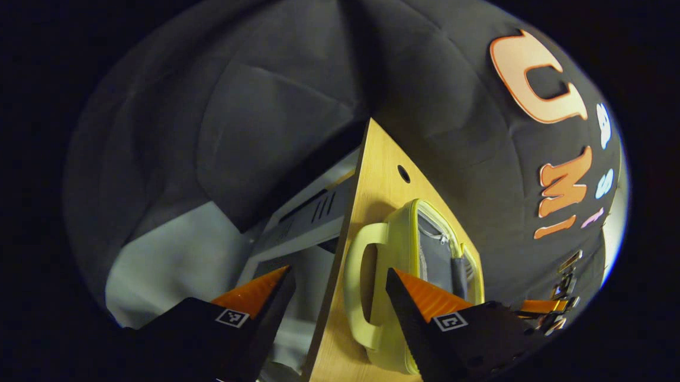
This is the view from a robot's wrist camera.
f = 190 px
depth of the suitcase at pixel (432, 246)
29.2 centimeters

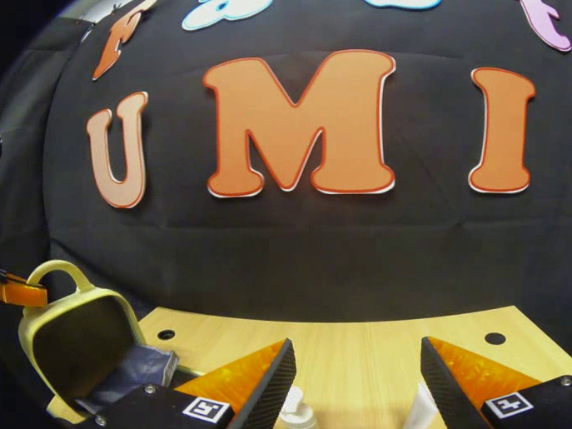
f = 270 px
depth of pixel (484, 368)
7.6 centimeters

